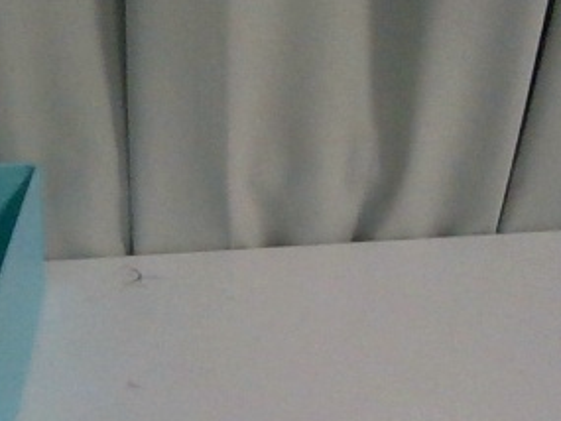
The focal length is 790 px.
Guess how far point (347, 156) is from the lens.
approximately 0.662 m
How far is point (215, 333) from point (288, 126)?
approximately 0.179 m
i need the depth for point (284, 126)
approximately 0.639 m
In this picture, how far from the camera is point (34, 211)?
approximately 0.548 m
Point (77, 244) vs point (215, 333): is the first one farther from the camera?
yep
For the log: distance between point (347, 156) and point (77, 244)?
approximately 0.238 m
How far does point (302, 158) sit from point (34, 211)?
approximately 0.222 m
